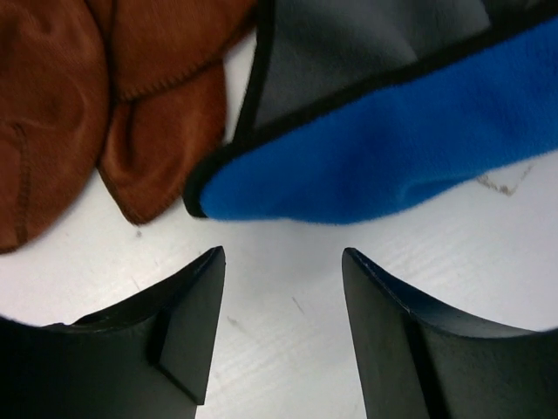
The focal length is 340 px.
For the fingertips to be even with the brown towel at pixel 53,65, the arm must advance 8.2 centimeters.
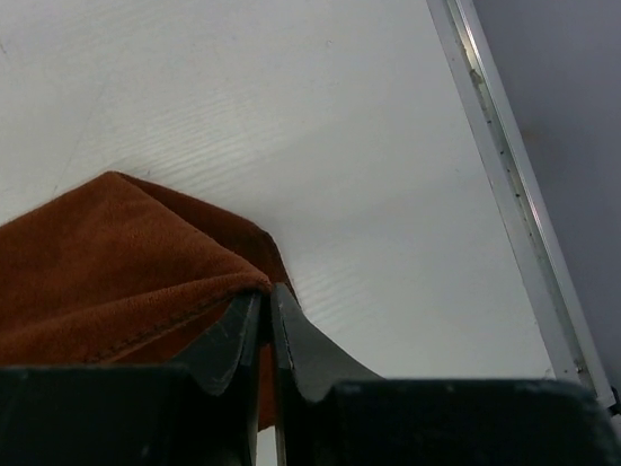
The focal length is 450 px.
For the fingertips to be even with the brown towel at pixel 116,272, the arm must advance 3.8 centimeters.
